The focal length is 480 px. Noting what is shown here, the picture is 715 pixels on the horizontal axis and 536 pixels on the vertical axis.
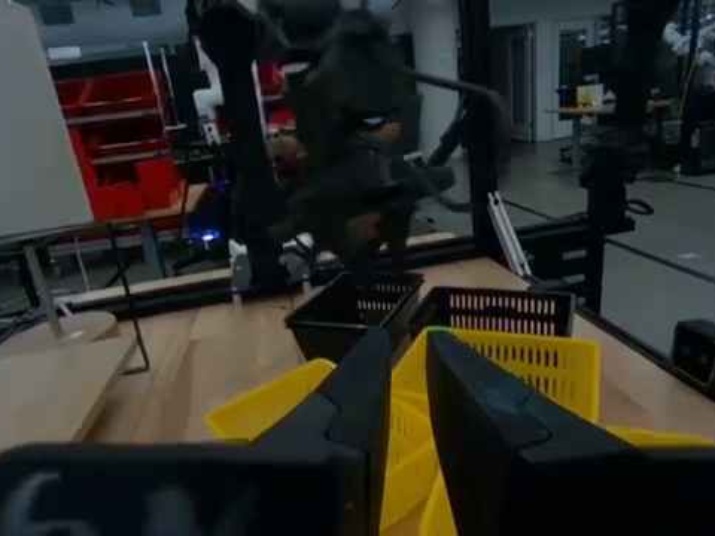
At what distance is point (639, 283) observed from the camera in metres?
2.398

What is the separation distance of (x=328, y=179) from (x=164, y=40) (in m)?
4.291

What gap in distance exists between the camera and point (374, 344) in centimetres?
9.5

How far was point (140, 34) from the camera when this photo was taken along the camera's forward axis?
3.917 metres

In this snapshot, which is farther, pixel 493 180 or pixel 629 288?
pixel 629 288

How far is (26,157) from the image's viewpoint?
1.838ft

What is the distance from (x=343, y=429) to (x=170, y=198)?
8.733 feet

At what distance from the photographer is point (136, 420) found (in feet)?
1.552

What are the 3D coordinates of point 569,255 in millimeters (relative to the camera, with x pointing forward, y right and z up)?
(805, 360, 21)

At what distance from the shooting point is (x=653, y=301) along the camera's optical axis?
7.202 feet

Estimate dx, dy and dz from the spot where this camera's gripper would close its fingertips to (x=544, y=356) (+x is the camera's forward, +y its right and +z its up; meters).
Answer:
(0.297, 0.146, -0.056)

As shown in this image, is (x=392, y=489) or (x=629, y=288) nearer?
(x=392, y=489)

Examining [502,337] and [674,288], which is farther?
[674,288]

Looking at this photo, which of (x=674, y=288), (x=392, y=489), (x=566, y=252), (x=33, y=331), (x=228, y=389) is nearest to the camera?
(x=392, y=489)

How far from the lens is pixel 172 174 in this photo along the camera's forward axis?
101.65 inches

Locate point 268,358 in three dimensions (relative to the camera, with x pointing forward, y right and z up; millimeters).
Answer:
(566, -103, -105)

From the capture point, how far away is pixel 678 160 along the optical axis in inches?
150.34

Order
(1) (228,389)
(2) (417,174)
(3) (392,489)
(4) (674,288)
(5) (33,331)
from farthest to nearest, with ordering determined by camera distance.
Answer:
(4) (674,288), (5) (33,331), (1) (228,389), (2) (417,174), (3) (392,489)

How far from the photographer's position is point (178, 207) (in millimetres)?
2496

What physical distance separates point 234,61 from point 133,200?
6.901 feet

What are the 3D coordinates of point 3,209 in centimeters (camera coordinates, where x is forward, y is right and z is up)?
(54.1, -39.1, 6.5)

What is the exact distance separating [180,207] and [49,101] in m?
1.975

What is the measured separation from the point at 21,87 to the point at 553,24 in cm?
472.0

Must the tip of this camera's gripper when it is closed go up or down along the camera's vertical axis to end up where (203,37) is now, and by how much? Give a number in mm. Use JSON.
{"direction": "up", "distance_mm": 304}

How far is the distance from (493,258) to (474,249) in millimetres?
36

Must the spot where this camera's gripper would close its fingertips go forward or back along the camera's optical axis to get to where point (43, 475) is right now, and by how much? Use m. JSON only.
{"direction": "back", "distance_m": 0.075}

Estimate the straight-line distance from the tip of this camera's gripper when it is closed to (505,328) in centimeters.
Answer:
45.0
